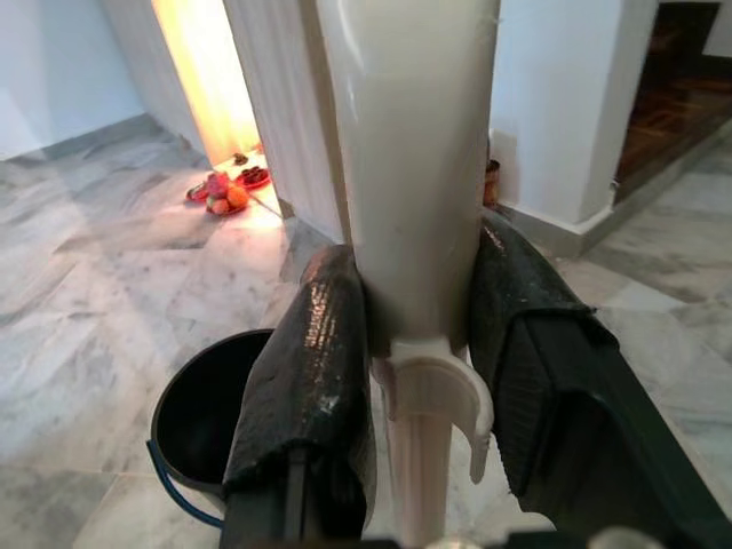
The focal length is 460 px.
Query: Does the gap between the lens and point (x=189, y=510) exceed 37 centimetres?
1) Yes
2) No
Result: 1
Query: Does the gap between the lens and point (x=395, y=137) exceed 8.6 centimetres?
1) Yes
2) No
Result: 2
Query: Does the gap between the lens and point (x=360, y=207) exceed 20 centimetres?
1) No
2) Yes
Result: 1
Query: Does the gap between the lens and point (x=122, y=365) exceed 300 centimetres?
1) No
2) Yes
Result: 1
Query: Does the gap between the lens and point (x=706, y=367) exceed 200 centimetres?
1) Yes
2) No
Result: 2
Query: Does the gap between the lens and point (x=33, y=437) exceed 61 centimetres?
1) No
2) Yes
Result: 2
